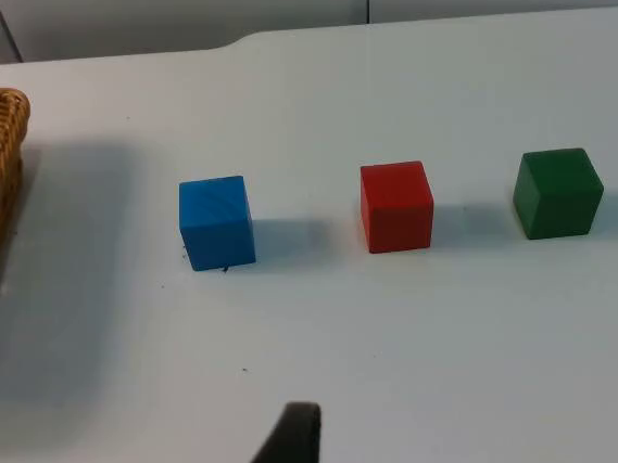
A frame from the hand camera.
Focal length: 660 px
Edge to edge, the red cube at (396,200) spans 5.3 centimeters.
